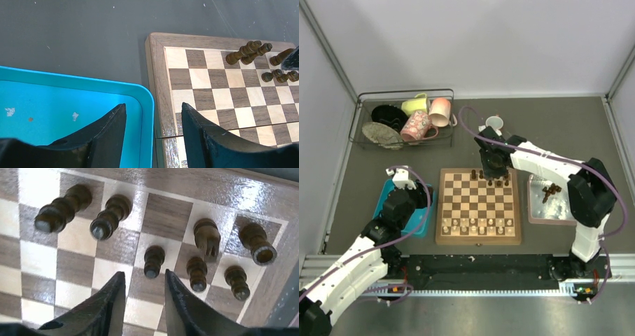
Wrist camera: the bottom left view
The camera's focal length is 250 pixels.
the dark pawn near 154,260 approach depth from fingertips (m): 0.02
